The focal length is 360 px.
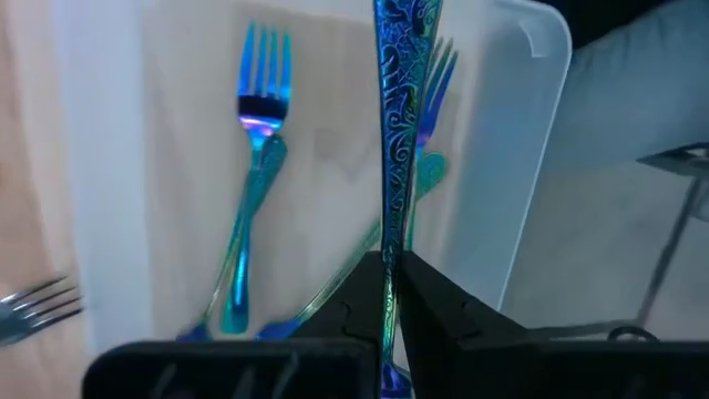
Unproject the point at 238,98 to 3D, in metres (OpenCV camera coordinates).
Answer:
(-0.062, -0.054, 0.185)

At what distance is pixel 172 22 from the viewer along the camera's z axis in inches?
6.58

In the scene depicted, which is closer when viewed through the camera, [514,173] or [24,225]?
[24,225]

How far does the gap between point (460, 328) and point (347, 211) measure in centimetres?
16.4

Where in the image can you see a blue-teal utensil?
(398, 123)

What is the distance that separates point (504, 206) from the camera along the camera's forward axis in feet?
0.832

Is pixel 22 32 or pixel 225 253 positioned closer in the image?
pixel 22 32

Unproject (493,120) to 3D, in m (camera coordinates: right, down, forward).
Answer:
(0.087, -0.053, 0.229)

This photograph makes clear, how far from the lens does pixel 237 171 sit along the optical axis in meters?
0.197

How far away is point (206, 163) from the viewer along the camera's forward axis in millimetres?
191

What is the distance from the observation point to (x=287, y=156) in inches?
7.94

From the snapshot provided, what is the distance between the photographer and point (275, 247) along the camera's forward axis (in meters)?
0.218

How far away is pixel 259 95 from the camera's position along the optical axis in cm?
18.7

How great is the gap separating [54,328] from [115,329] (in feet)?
0.096

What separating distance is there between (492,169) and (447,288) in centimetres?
18.2

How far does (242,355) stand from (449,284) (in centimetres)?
5.6

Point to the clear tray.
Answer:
(521,133)

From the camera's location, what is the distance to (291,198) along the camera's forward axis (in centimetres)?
21.1
